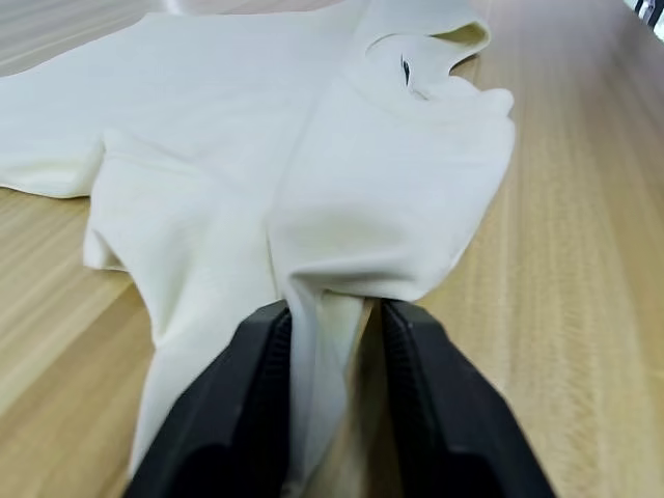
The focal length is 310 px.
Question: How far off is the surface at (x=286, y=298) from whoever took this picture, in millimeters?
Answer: 92 mm

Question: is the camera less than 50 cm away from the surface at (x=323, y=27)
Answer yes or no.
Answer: yes

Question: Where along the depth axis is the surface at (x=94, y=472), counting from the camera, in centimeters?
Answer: 8.2 cm

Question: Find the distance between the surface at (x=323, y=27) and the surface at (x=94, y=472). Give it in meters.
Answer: 0.362 m

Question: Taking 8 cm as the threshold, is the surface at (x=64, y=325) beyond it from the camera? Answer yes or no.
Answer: yes

